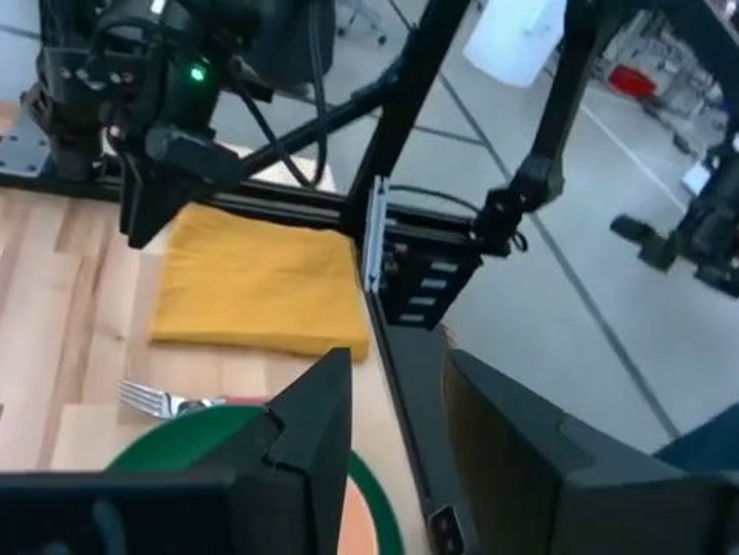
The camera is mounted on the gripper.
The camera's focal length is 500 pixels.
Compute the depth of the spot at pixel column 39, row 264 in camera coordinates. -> 21.2 in
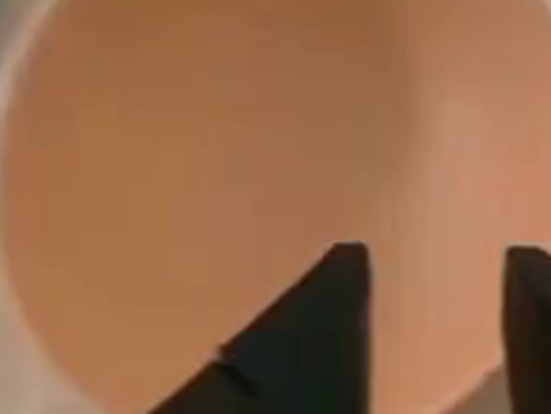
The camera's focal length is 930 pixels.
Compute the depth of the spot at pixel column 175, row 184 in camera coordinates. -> 11.4 in
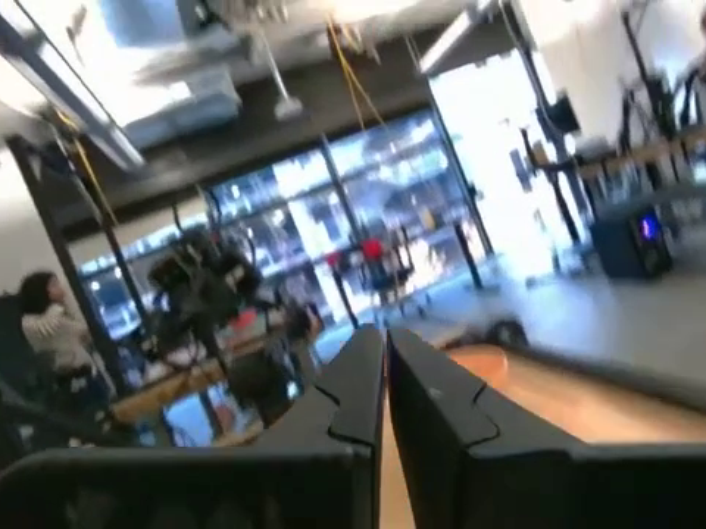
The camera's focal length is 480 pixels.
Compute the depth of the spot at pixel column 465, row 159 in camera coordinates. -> 182.4 in
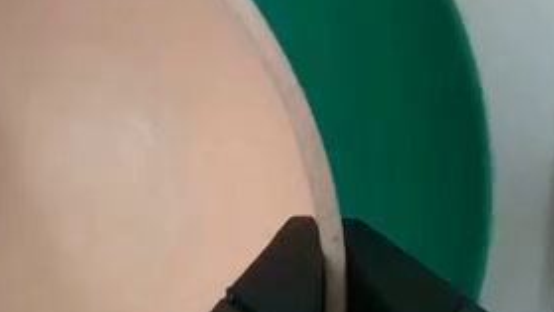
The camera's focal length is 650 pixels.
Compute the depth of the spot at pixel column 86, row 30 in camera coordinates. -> 5.2 in
